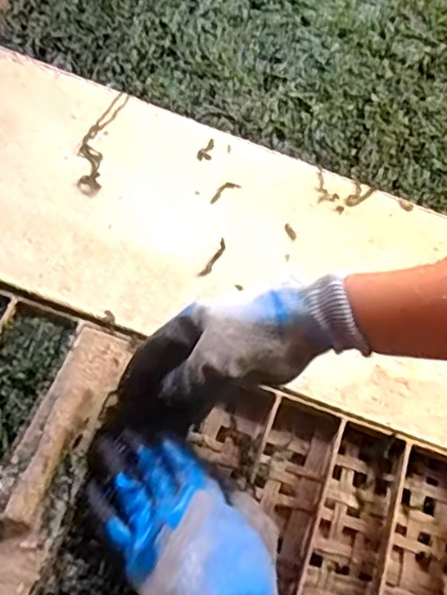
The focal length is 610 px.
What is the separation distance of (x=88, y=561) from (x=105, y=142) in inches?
14.57

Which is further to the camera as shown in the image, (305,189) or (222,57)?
(222,57)

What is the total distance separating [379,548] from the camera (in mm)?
509

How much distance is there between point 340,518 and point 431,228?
29.6 centimetres

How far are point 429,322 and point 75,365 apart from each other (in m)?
0.29

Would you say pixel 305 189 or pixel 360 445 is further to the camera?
pixel 305 189

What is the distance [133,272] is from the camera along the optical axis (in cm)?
56.3

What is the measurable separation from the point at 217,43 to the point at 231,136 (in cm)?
13.6

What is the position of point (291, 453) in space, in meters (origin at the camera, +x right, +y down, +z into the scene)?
(0.060, 0.133, 0.540)

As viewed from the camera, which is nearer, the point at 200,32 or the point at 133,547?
the point at 133,547

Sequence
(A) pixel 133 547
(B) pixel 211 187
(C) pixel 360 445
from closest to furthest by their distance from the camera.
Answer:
(A) pixel 133 547 < (C) pixel 360 445 < (B) pixel 211 187

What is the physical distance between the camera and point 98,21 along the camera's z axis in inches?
26.83

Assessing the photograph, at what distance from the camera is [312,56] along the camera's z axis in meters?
0.70

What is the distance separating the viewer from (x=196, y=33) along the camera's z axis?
0.69 metres

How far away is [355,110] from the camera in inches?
26.63

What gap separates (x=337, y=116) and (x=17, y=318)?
1.294 ft

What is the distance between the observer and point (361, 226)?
0.61 metres

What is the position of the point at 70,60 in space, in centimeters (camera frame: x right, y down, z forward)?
(-16.3, -25.6, 66.1)

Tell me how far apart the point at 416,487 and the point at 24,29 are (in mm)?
607

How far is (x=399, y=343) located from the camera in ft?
1.34

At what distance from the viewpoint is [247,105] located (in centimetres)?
65.7

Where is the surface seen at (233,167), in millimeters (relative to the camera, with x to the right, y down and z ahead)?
(11, -133, 619)

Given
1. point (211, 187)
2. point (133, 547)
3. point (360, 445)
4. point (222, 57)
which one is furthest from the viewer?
point (222, 57)
